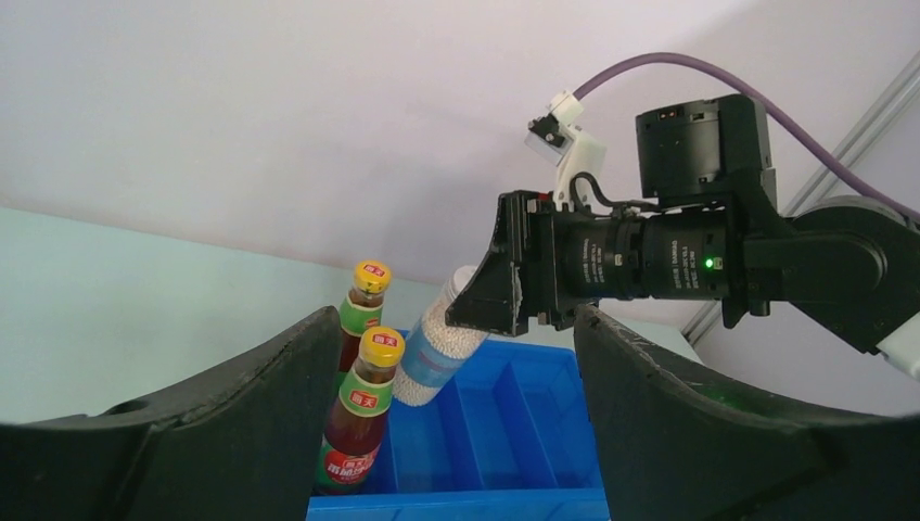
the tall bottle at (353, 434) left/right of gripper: left
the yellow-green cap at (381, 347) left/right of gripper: left
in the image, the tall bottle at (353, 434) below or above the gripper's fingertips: below
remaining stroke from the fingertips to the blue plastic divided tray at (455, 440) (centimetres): 9.0
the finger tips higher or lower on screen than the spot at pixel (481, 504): higher
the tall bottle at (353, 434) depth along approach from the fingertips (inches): 2.0
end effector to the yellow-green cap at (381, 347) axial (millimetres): 89
